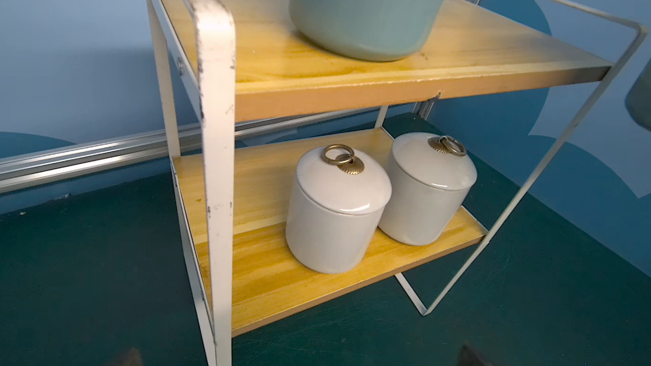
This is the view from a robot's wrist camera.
Measure the width of the white canister at (342, 186) from the image. 6.7 centimetres
Need the white canister at (342, 186)'s length. 9.6 centimetres
